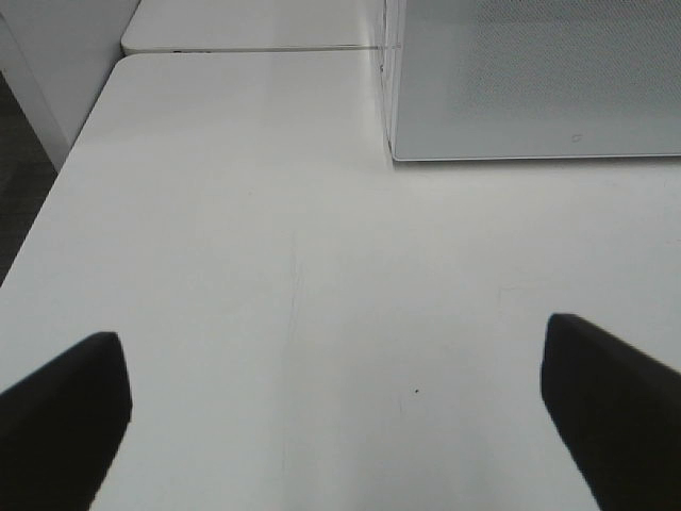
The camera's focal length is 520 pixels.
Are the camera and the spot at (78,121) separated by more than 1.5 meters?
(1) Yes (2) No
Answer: (2) No
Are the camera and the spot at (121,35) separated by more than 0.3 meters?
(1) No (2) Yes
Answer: (2) Yes
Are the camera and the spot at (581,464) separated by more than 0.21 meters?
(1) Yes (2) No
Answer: (2) No
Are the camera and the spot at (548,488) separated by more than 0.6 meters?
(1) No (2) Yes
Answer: (1) No
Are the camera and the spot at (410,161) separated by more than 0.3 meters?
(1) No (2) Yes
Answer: (2) Yes
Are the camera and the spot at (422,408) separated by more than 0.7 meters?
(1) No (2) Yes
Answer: (1) No
